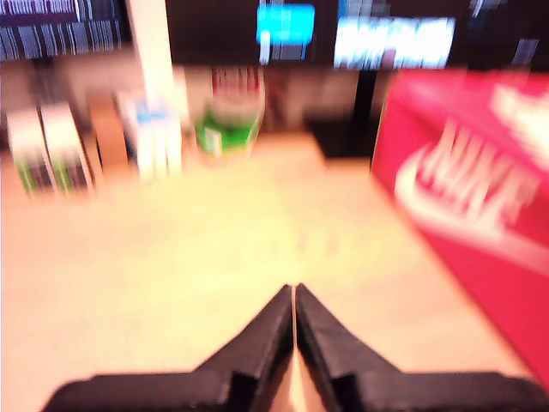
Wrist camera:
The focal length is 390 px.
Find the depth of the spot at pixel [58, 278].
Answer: Somewhere near 12.7 in.
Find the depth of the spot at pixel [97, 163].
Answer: Somewhere near 19.5 in.
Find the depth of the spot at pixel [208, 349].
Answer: Somewhere near 10.5 in.
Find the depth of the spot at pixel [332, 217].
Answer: Somewhere near 16.1 in.
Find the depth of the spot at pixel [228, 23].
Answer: Somewhere near 17.0 in.
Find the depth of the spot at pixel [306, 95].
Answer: Somewhere near 24.7 in.
